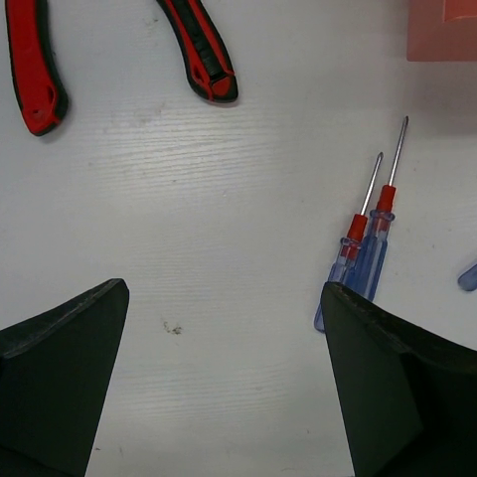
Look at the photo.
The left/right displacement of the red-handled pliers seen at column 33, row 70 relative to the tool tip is 0.17 metres left.
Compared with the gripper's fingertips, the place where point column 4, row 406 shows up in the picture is lower.
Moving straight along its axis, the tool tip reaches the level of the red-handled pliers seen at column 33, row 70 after 0.24 metres.
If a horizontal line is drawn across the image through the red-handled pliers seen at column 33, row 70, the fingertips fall below it.
